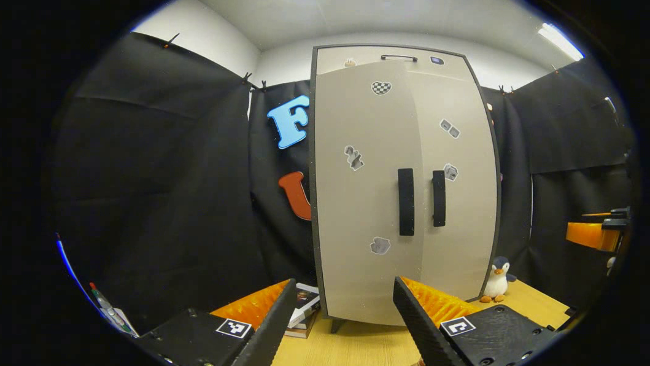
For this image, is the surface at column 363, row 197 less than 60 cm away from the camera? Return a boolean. True
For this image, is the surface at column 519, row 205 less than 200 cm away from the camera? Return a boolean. True
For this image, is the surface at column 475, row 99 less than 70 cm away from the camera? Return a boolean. True
